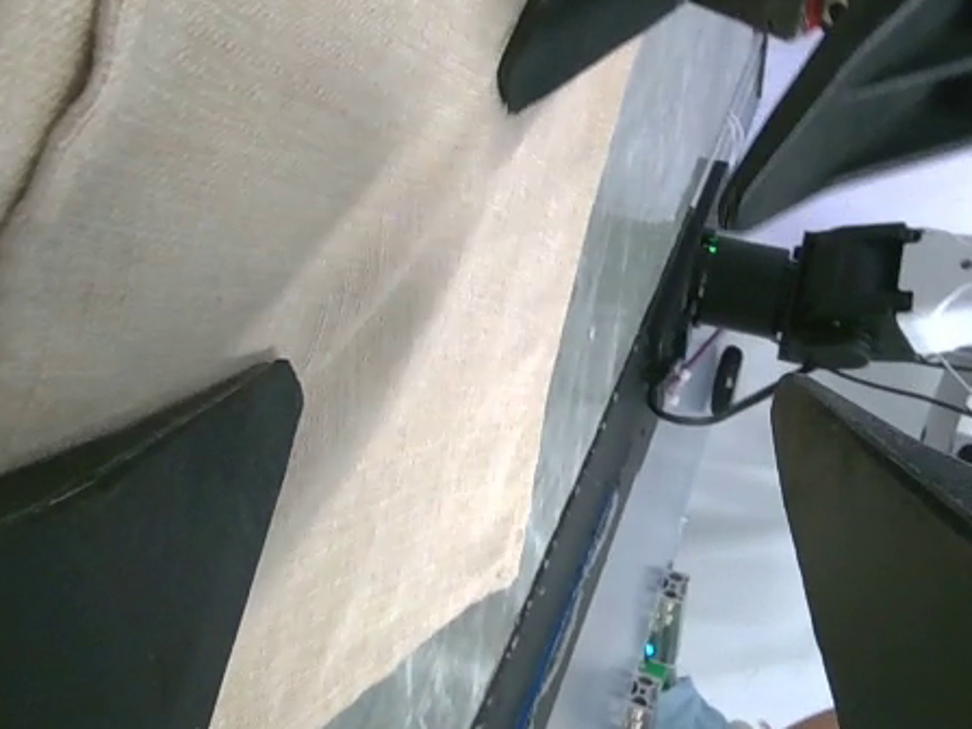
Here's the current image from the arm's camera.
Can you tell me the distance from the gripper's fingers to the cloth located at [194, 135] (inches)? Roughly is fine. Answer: 3 inches
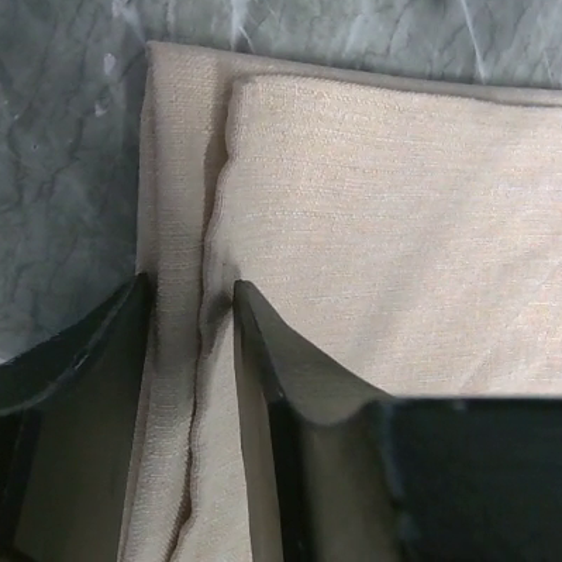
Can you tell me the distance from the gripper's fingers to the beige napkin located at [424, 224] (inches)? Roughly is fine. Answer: 4 inches
